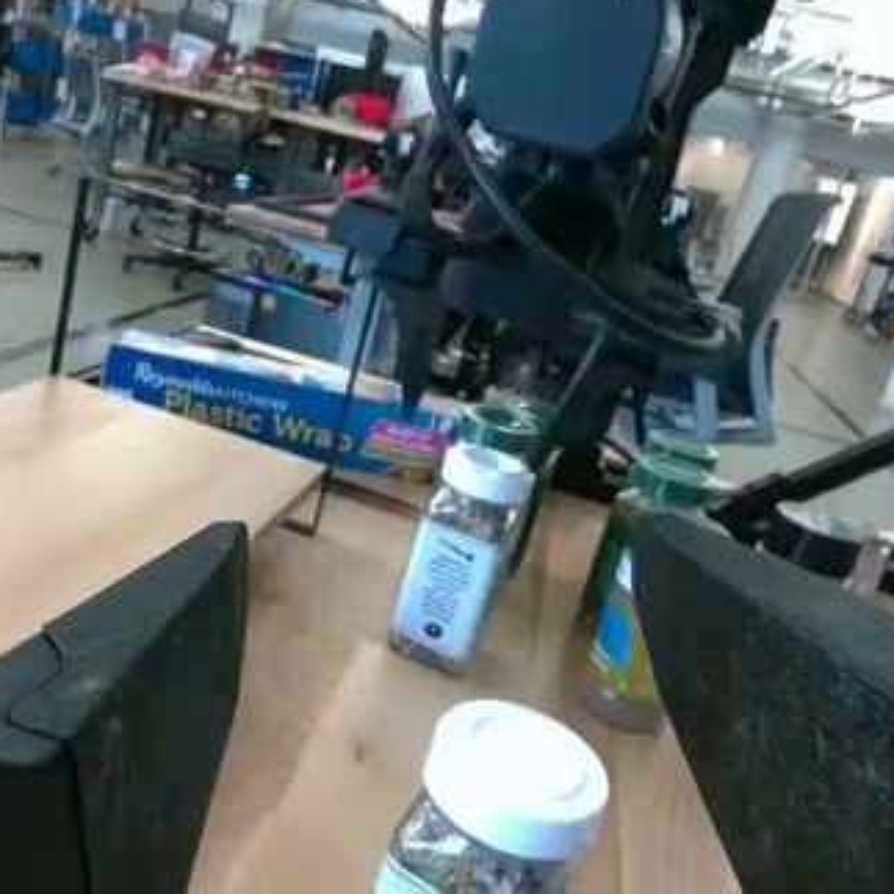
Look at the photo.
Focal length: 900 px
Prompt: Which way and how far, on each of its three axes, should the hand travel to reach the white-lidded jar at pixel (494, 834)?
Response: 0.9 inches right, 4.4 inches down and 2.6 inches forward.

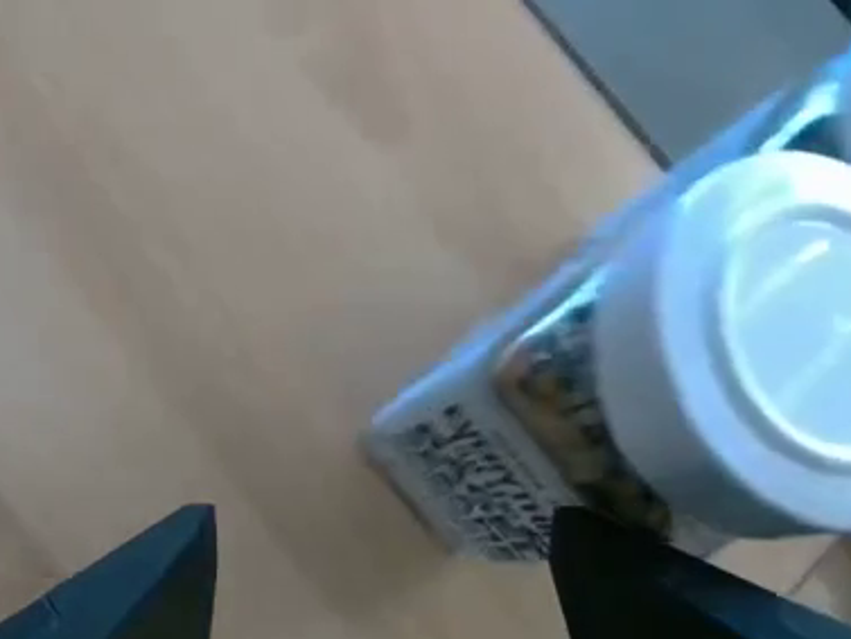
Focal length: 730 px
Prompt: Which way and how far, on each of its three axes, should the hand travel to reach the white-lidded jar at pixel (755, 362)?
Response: 1.3 inches right, 1.3 inches up and 1.0 inches back.

